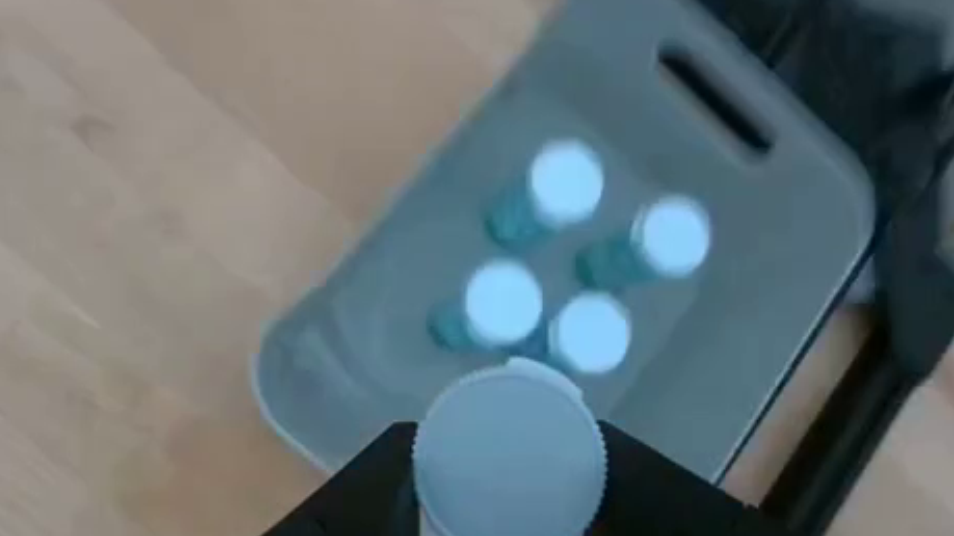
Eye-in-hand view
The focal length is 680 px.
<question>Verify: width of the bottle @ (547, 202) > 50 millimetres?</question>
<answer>No.</answer>
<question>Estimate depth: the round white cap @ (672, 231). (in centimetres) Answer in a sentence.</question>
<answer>The estimated depth of the round white cap @ (672, 231) from the camera is 23.5 centimetres.</answer>
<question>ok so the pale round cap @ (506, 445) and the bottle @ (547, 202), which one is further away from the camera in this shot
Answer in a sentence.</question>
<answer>Of the pair the pale round cap @ (506, 445) and the bottle @ (547, 202), the one farther out is the bottle.</answer>
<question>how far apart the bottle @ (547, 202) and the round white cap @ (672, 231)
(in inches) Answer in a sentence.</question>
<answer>The real-world distance between the bottle @ (547, 202) and the round white cap @ (672, 231) is approximately 1.8 inches.</answer>
